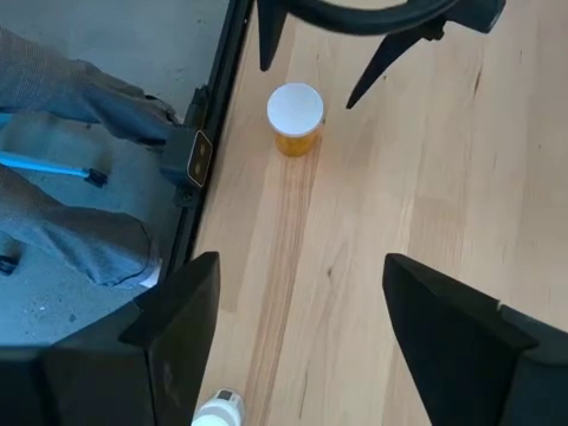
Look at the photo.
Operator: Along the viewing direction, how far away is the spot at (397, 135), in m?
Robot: 0.370 m.
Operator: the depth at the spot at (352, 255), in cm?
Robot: 34.7 cm.
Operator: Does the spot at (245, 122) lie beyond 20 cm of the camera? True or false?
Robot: True.
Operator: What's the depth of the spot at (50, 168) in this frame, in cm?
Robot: 96.8 cm.
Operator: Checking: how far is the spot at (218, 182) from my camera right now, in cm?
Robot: 36.5 cm.
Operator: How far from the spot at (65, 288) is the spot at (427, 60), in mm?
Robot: 993 mm.
